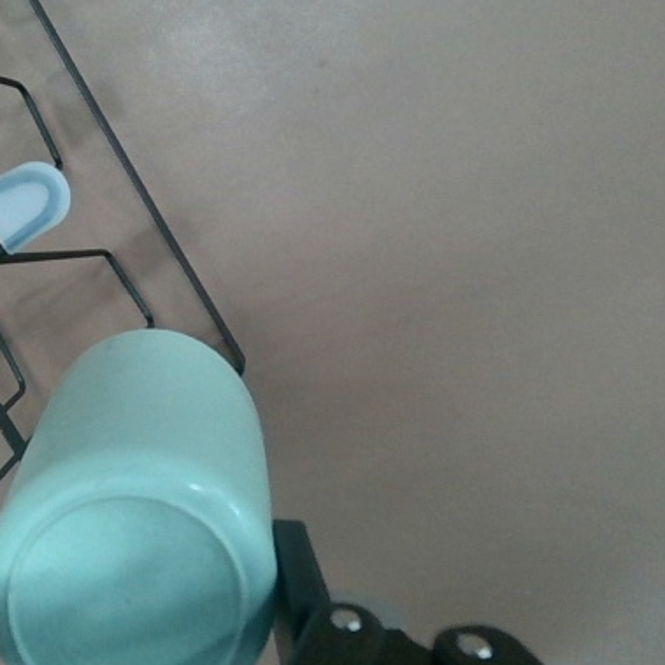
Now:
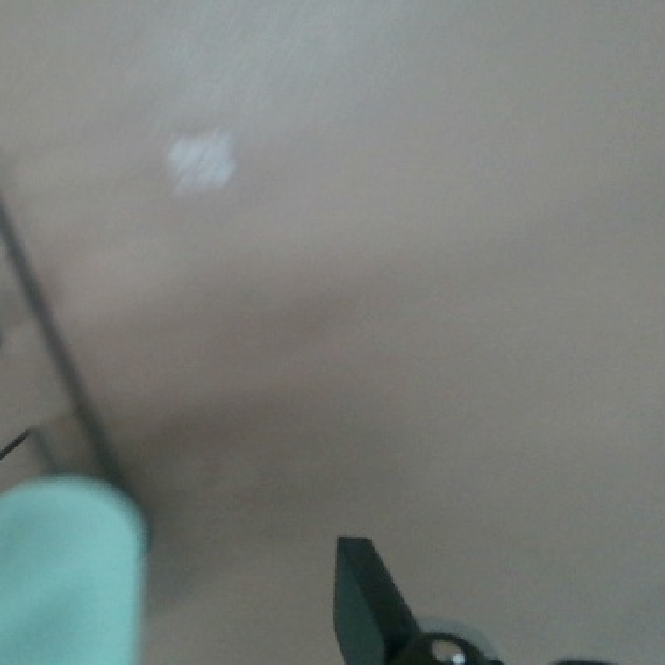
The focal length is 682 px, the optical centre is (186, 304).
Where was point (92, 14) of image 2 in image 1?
out of view
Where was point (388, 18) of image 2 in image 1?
out of view
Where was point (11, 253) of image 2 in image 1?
[63, 65]
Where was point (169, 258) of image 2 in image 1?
[228, 42]
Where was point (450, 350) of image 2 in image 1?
[545, 94]
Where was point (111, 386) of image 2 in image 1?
[184, 194]
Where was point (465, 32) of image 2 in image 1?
out of view
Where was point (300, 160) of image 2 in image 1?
out of view
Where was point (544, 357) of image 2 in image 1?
[653, 85]
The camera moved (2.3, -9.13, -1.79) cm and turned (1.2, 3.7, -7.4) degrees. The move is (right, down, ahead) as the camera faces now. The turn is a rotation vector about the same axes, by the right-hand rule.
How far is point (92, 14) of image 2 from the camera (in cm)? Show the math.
In image 1: out of view, so can't triangulate
Depth ≈ 31.9 cm
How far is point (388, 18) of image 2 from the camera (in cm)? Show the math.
In image 1: out of view, so can't triangulate
Depth ≈ 30.9 cm
